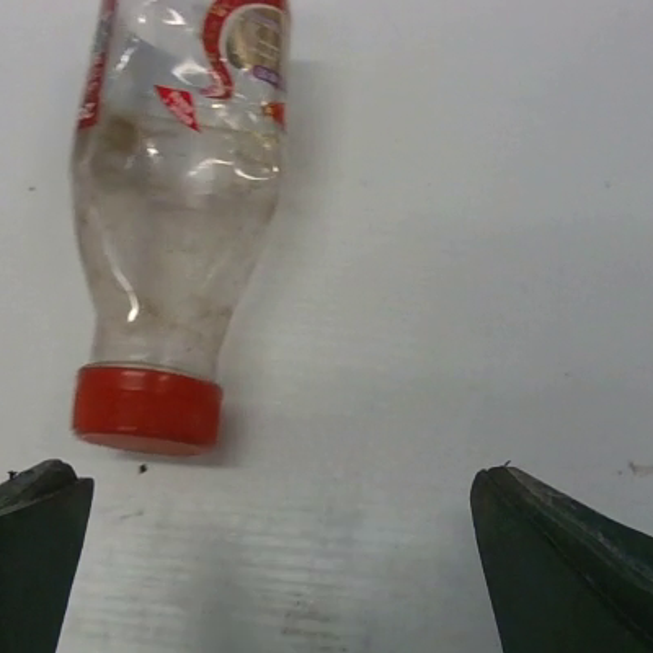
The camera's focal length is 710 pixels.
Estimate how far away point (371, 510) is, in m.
0.202
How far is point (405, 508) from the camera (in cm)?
20.1
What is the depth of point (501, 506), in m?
0.131
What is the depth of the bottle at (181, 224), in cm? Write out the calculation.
Physical size ~ 5.3 cm
Endpoints: (75, 217), (265, 230)
Size in pixels = sqrt((265 - 75)**2 + (230 - 217)**2) = 190 px
Depth = focal length * physical size / size in pixels = 710 * 5.3 / 190 = 19.8 cm
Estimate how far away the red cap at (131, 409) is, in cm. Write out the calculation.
Physical size ~ 3.8 cm
Endpoints: (74, 402), (220, 420)
Size in pixels = sqrt((220 - 74)**2 + (420 - 402)**2) = 147 px
Depth = focal length * physical size / size in pixels = 710 * 3.8 / 147 = 18.4 cm
